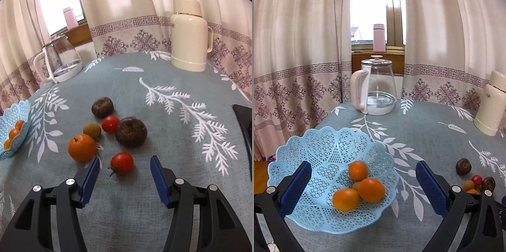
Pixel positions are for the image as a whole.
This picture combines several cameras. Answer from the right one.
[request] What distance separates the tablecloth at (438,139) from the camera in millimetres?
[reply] 356 millimeters
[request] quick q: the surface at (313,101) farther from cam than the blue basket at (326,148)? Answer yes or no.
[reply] Yes
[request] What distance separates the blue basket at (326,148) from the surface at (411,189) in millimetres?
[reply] 199 millimeters
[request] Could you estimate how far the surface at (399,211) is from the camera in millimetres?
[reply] 183 millimeters
